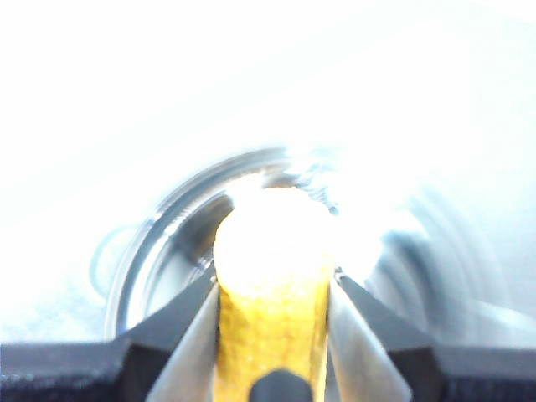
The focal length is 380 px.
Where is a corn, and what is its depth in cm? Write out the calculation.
Pixel: (272, 250)
Edge pixels: (273, 370), (274, 189)
Span in the image = sqrt((274 - 273)^2 + (370 - 189)^2) = 181 px
Physical span ≈ 5.5 cm
Depth = focal length * physical span / span in the image = 380 * 5.5 / 181 = 11.5 cm
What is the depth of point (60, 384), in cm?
5.2
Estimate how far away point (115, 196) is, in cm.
42.4
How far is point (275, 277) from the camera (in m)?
0.11
